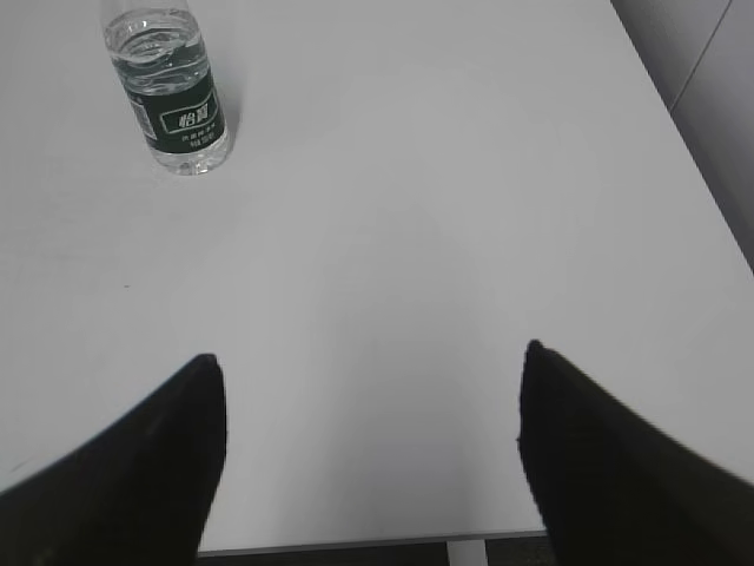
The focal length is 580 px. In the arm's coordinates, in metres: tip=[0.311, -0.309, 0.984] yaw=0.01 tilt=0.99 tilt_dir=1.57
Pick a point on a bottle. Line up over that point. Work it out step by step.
Bottle: at (176, 99)
Going straight down, the gripper lands at: (362, 534)
Error right in the image: about -0.122 m
Error up in the image: about 0.257 m
Image right, in the arm's axes = (cos(yaw), sin(yaw)) = (cos(0.01), sin(0.01)) = (1.000, 0.010)
Image up, in the arm's axes = (-sin(yaw), cos(yaw)) = (-0.010, 1.000)
Move = error right * image right + error up * image up = -0.122 * (1.000, 0.010) + 0.257 * (-0.010, 1.000) = (-0.125, 0.256) m
Goal = tip + move = (0.311, -0.309) + (-0.125, 0.256) = (0.186, -0.053) m
Distance to move = sqrt((-0.125)^2 + 0.256^2) = 0.285 m
Lined up before moving (within 0.02 m)? 0.285 >= 0.02, so no
